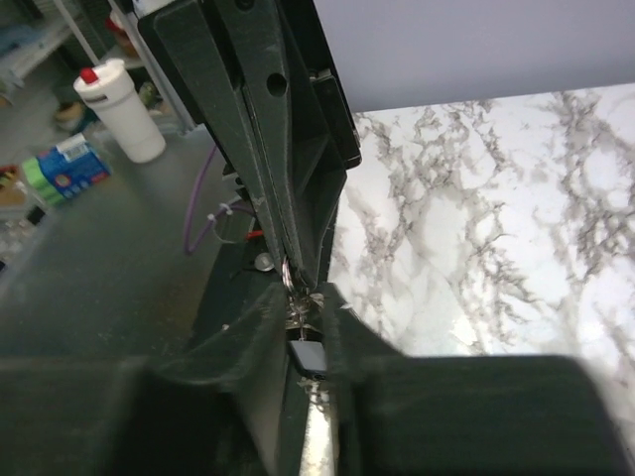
How far from the camera would you say the surface at x=376, y=129 is? Give it in mm.
663 mm
Tell me: the surface at x=267, y=295 or the surface at x=110, y=256, which is nearer the camera?
the surface at x=267, y=295
Please identify which of the surface at x=565, y=133 and the surface at x=218, y=315 is nearest the camera.
the surface at x=218, y=315
Tell me which of the surface at x=70, y=65 and the surface at x=328, y=458 sits nearer to the lens.
the surface at x=328, y=458
how far apart the surface at x=267, y=295 and the surface at x=110, y=256
Give it in mm.
560 mm
